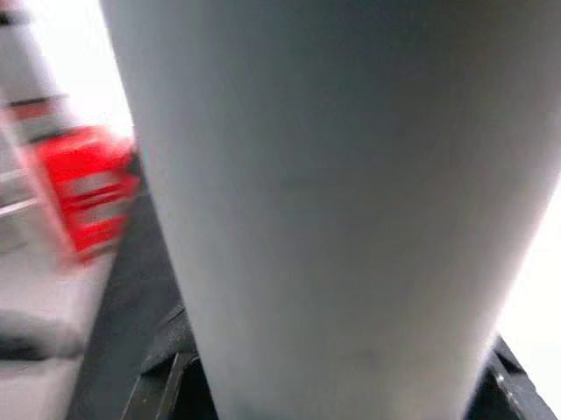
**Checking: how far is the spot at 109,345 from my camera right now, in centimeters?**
Around 25.0 cm.

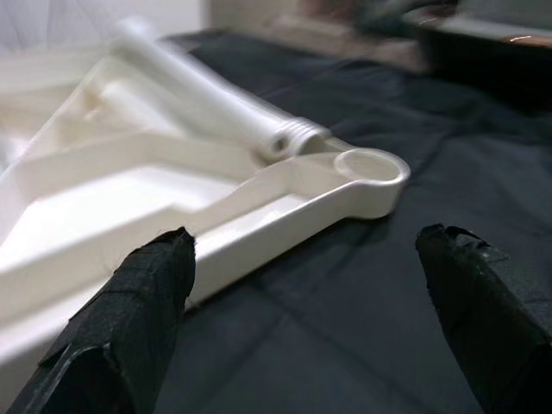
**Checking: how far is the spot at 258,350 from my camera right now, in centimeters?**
Around 20.4 cm.

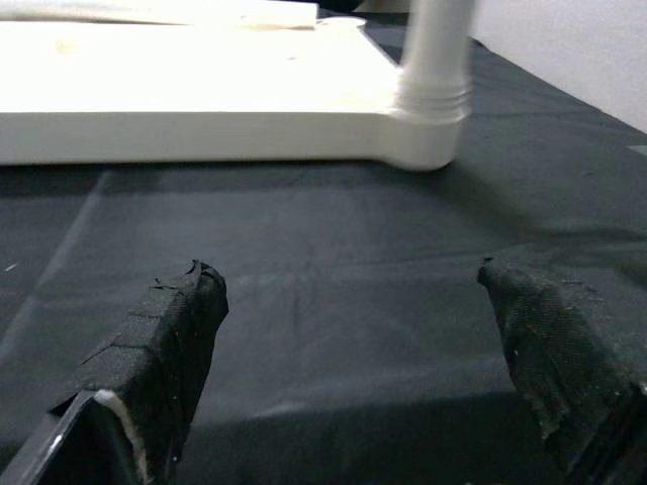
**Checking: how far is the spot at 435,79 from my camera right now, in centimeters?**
Around 26.2 cm.

